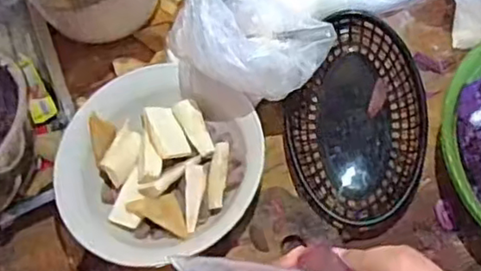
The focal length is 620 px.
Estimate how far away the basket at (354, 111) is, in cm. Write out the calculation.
Edges: (355, 11), (354, 238)
True size: about 22.7 cm
Apparent size = sqrt((355 - 354)^2 + (238 - 11)^2) = 227 px
Depth = focal length * true size / apparent size = 620 * 22.7 / 227 = 62.0 cm
